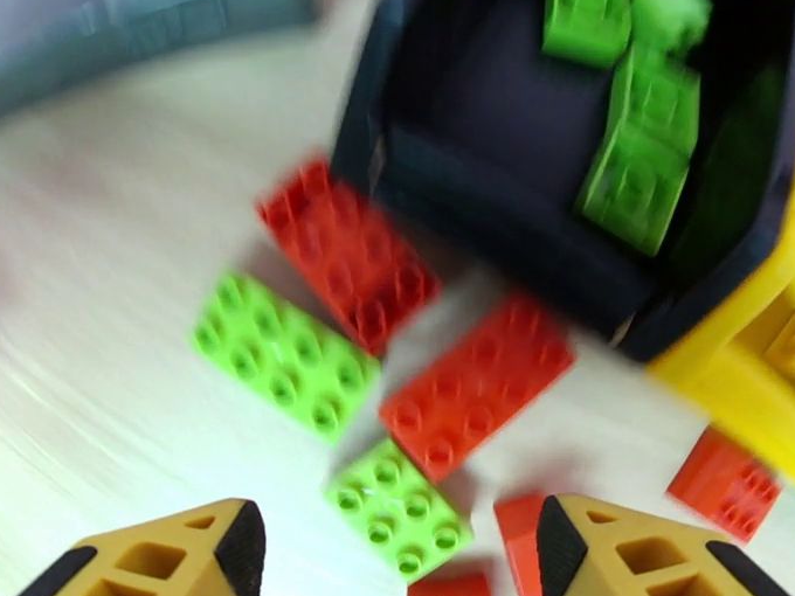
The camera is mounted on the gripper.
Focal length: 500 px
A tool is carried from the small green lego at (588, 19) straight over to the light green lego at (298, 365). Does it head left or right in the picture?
left
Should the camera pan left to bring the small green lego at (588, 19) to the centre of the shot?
no
